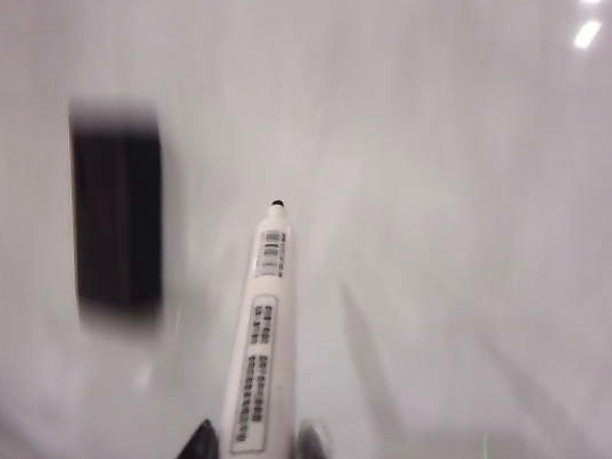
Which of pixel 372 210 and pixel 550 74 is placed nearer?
pixel 550 74

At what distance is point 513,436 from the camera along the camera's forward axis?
0.258 m

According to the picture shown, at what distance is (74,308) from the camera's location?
388mm

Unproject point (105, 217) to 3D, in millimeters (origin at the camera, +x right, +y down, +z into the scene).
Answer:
(-127, -7, 325)

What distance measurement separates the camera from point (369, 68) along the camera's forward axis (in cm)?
26.6

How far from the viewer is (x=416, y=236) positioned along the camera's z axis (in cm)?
26.7

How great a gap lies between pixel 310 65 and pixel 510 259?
143 mm

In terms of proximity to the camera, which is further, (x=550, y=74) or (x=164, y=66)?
(x=164, y=66)

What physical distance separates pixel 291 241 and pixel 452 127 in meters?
0.129

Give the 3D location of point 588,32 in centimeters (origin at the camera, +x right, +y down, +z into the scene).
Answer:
(11.9, -8.3, 22.2)

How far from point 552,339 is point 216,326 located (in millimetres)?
194

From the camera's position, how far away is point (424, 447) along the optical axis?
28.0cm

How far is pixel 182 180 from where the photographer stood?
0.328 meters

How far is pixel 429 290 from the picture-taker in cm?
26.7

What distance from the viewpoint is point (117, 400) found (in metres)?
0.379

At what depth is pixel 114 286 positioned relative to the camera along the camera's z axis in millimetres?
329

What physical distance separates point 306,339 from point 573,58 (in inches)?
7.71

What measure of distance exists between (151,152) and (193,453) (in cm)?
26.4

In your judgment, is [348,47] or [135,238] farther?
[135,238]

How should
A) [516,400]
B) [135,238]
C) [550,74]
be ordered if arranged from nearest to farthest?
1. [550,74]
2. [516,400]
3. [135,238]

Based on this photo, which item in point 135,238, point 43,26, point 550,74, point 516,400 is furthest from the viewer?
point 43,26

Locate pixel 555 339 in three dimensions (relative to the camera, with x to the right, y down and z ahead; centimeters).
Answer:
(11.7, 5.2, 24.4)

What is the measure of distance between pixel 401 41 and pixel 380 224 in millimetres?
91
